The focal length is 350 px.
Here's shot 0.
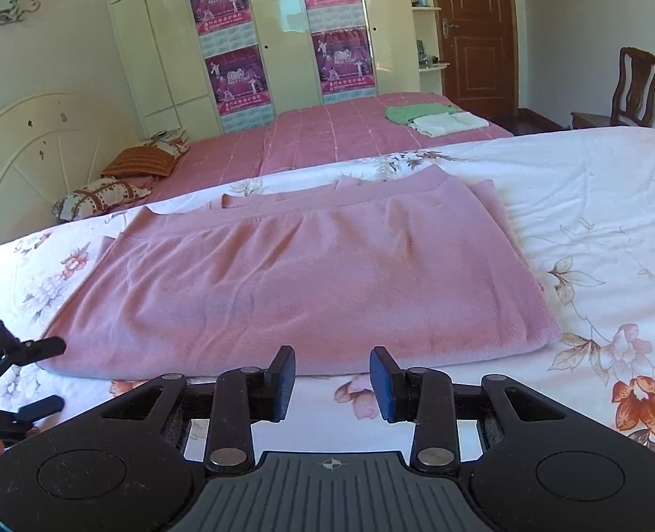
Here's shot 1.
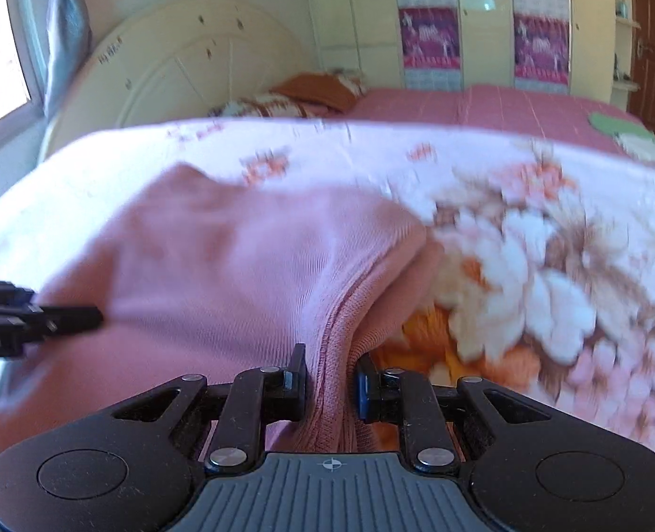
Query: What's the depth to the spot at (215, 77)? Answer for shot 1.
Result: Approx. 1.25 metres.
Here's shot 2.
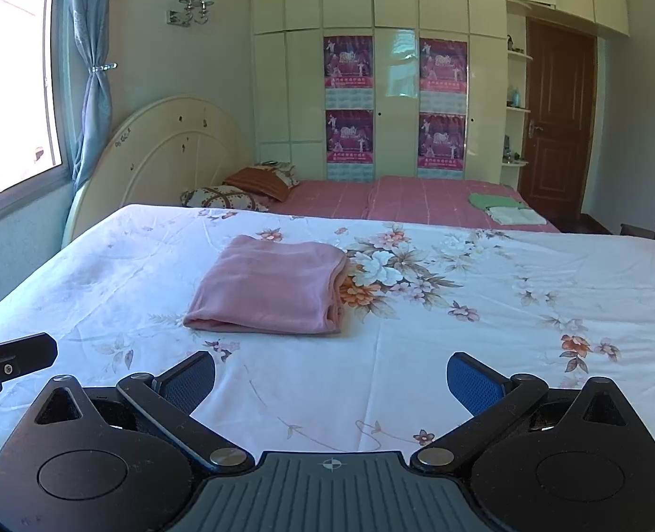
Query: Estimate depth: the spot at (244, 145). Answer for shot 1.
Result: Approx. 0.38 metres.
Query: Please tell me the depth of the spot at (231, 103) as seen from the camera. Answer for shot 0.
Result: Approx. 2.20 metres.
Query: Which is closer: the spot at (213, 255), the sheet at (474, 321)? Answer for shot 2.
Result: The sheet at (474, 321).
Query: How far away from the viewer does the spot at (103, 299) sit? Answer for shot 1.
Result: Approx. 0.16 metres.
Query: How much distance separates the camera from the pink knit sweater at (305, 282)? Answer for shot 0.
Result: Approx. 0.33 metres.
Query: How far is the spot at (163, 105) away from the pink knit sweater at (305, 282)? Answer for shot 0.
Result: Approx. 2.41 metres.
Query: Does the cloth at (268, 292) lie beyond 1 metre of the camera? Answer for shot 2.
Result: No.
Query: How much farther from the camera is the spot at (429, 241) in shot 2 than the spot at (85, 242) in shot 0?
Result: 0.28 metres.
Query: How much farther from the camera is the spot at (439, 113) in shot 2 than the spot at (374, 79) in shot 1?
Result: 0.37 metres.
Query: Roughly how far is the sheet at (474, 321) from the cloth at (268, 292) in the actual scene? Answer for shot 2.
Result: Approx. 0.33 metres.
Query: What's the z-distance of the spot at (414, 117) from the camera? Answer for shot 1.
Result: Approx. 1.28 metres.
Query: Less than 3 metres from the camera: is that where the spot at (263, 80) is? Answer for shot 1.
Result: Yes.
